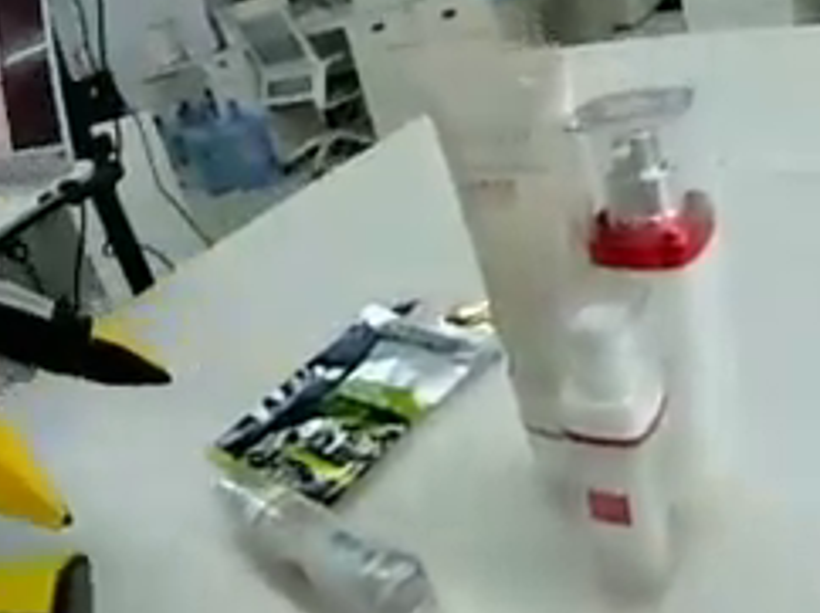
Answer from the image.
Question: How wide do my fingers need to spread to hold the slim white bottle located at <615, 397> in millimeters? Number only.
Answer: 32

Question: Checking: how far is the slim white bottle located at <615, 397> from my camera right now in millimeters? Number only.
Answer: 200

